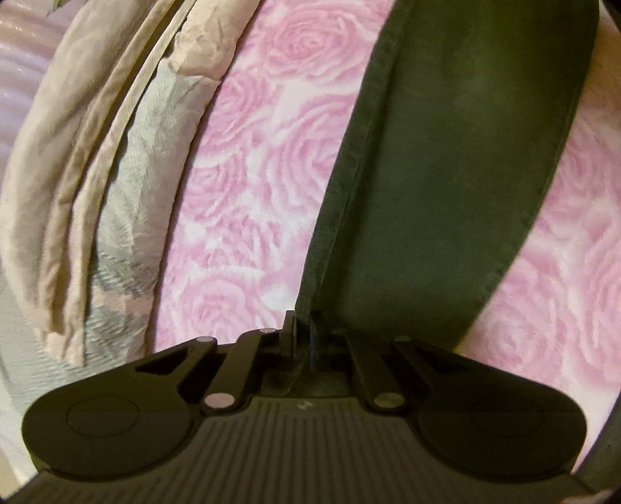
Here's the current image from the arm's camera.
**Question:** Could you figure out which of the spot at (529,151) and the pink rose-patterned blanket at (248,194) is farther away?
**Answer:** pink rose-patterned blanket at (248,194)

